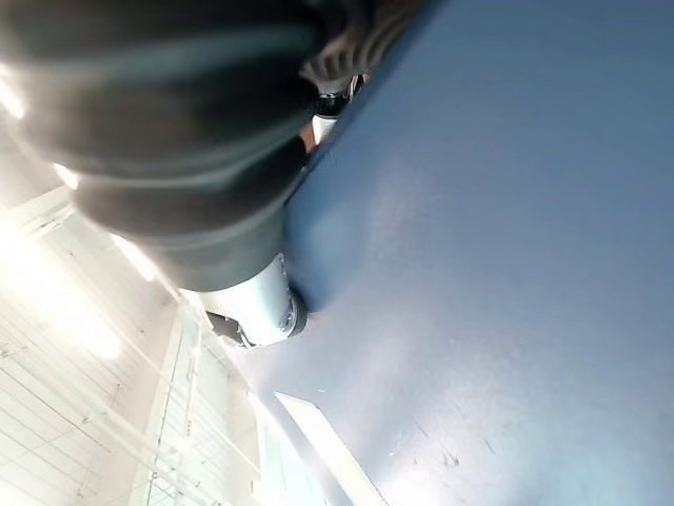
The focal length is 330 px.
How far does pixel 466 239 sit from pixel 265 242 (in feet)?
0.146

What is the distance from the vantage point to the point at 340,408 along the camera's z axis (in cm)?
13.6

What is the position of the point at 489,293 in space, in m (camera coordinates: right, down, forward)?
(0.036, 0.005, 0.071)

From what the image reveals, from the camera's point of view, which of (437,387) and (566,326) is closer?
(566,326)

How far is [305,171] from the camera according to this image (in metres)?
0.085

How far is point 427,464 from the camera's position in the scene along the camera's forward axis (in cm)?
11.2

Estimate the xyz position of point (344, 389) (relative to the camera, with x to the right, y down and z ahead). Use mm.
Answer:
(9, 46, 127)

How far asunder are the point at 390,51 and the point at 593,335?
65mm

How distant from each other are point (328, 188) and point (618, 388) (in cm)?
7.3

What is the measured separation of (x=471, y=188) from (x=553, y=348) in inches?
1.41

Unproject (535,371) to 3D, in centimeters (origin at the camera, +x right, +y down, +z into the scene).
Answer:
(4.6, 2.2, 7.1)

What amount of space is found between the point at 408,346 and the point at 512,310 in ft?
0.104

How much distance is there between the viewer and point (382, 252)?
3.32 inches

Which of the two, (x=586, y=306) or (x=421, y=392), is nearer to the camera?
(x=586, y=306)

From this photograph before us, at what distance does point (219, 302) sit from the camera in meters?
0.085

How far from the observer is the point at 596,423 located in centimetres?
6.7

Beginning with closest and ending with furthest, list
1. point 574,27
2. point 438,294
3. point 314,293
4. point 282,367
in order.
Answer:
point 574,27
point 438,294
point 314,293
point 282,367

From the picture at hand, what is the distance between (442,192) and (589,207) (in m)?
0.024

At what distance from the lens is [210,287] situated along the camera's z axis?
8.1 centimetres

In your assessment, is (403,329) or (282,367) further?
(282,367)

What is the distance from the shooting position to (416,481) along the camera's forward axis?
4.77 inches

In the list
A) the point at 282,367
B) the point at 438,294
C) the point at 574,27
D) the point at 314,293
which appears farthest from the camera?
the point at 282,367

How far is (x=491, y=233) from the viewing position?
6.5cm
